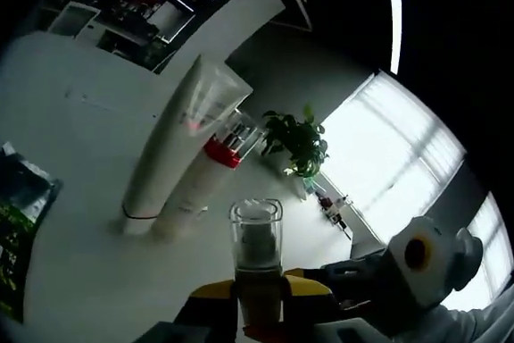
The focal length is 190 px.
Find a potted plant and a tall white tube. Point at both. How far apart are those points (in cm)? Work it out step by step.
Potted plant: pixel (299, 138), depth ≈ 85.8 cm
Tall white tube: pixel (210, 91), depth ≈ 11.4 cm
Difference across the image ≈ 28.6 cm
Depth difference = 85.8 − 11.4 = 74.4 cm
Total distance = √(difference across the image² + depth difference²) = √(28.6² + 74.4²) = 79.7 cm
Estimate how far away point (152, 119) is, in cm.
37.8
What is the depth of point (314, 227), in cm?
72.4
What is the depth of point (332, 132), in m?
2.297
